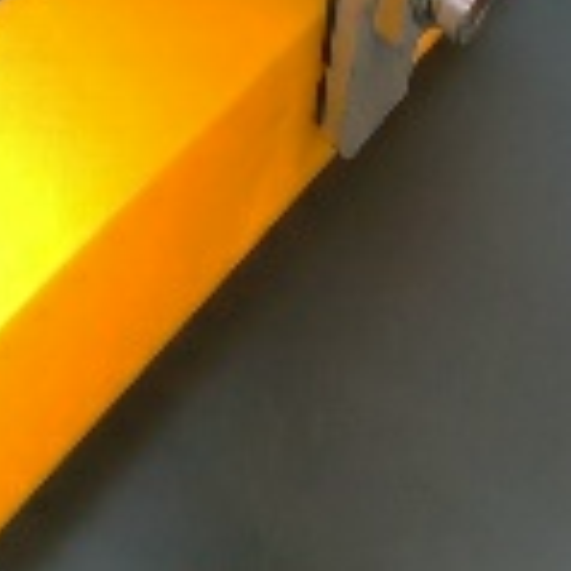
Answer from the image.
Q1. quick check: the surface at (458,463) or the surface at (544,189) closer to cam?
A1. the surface at (458,463)

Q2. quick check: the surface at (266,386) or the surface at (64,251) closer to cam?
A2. the surface at (64,251)

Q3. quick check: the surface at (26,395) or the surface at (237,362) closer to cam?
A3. the surface at (26,395)

